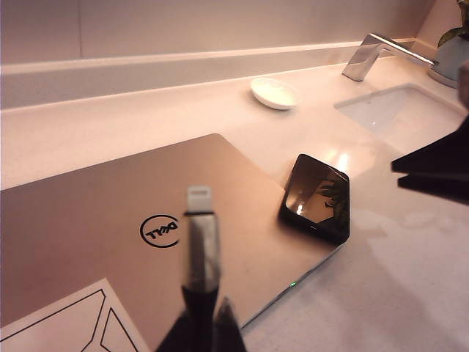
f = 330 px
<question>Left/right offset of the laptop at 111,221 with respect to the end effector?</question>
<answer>Left: 113 mm.</answer>
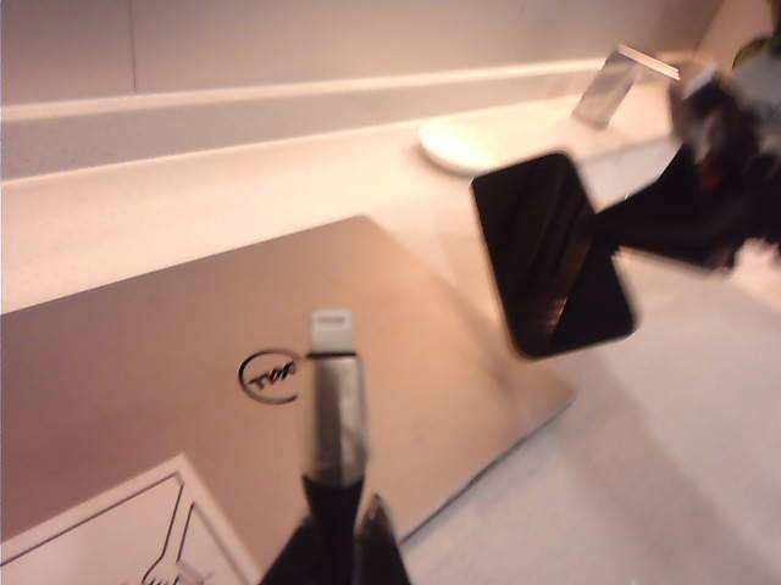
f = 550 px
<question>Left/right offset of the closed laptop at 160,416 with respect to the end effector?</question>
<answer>Left: 114 mm.</answer>
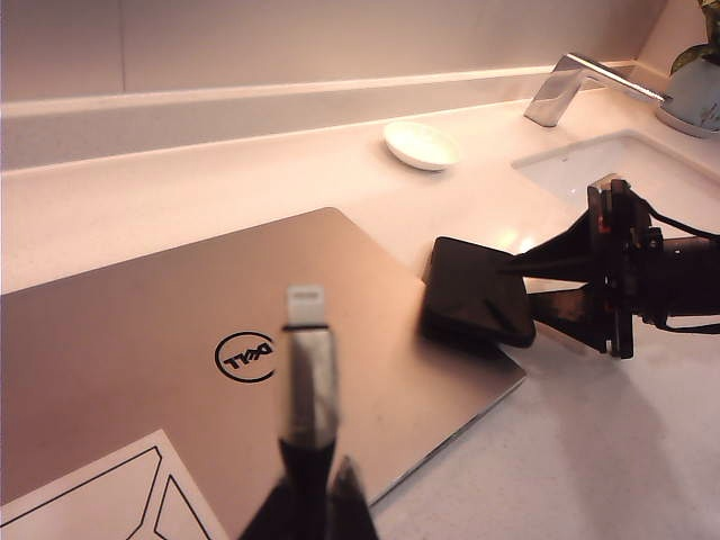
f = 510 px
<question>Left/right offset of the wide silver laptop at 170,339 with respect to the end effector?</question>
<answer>Left: 114 mm.</answer>
